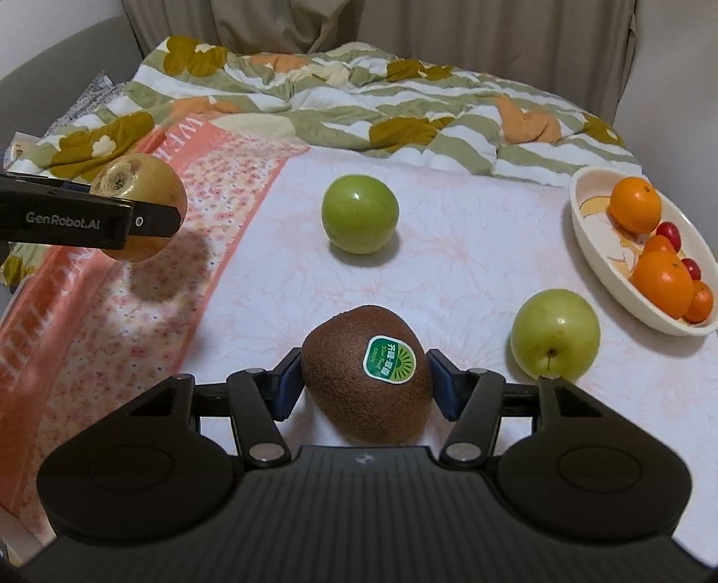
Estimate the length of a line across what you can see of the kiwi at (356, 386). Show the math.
Physical size: about 4.5 cm
Endpoints: (319, 407), (422, 350)
Size in the image = sqrt((422 - 319)^2 + (407 - 350)^2) = 118 px
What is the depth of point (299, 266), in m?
0.228
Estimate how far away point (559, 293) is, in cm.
16.1
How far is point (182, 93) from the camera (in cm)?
77.0
